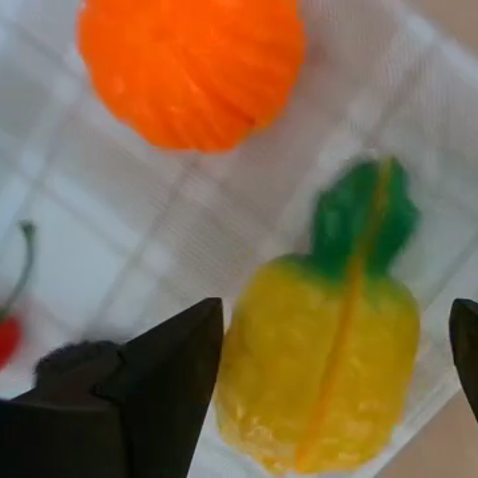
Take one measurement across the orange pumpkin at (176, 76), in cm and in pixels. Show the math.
True size ≈ 4.6 cm
Edges: (90, 76), (296, 76)
Size in the image = 296 - 90 = 206 px
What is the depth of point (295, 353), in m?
0.097
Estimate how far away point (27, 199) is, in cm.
13.7
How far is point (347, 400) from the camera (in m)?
0.096
